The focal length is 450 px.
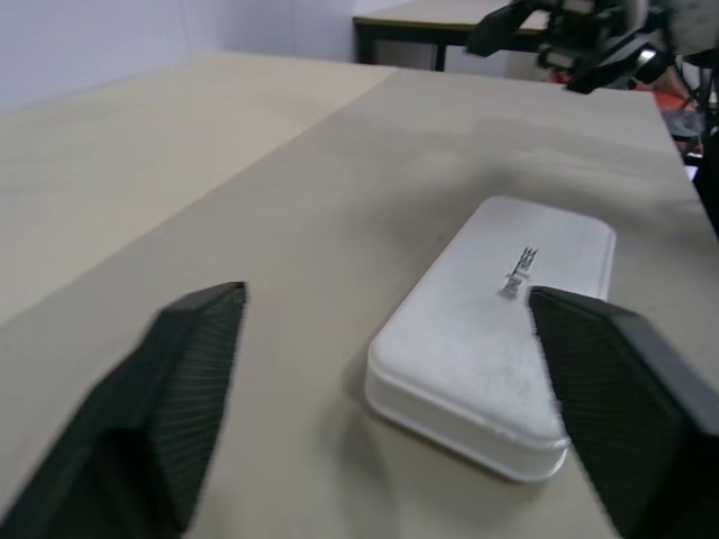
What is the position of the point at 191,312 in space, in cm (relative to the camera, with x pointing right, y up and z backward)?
(-2.9, -0.7, -7.6)

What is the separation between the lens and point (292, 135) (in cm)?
50.1

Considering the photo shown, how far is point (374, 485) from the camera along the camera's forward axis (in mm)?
167

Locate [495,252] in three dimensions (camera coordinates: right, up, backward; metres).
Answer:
(0.077, 0.011, -0.248)

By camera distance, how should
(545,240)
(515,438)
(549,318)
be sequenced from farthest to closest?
(545,240), (515,438), (549,318)

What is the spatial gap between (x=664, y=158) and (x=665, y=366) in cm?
51.2

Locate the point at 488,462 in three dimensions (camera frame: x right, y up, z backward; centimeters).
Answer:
(4.8, -7.1, -16.3)

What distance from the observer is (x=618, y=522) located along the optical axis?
68 millimetres

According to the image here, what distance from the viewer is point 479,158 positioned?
0.451 meters

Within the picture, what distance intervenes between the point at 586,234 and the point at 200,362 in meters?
0.257

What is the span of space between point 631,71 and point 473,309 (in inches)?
9.72

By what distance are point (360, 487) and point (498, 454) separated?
53 millimetres

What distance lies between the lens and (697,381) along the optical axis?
0.061m

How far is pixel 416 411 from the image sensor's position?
0.565 ft

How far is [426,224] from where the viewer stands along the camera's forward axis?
33.0 centimetres

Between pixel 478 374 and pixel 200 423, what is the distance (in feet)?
0.402

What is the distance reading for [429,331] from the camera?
18.9cm

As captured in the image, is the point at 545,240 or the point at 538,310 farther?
the point at 545,240

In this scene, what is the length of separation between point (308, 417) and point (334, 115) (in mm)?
458

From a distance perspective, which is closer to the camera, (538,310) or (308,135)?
(538,310)

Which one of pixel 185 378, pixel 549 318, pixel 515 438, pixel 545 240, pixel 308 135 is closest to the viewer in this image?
pixel 185 378

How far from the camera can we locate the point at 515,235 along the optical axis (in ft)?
0.865

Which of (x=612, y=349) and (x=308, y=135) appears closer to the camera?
(x=612, y=349)
